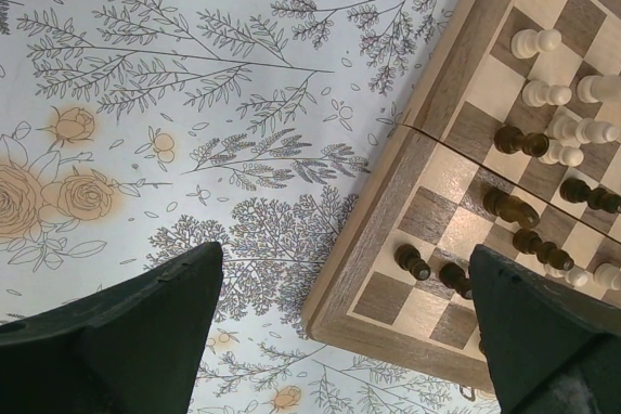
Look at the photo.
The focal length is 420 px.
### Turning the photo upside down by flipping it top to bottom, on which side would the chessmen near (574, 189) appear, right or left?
right

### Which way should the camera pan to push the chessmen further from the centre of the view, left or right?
left

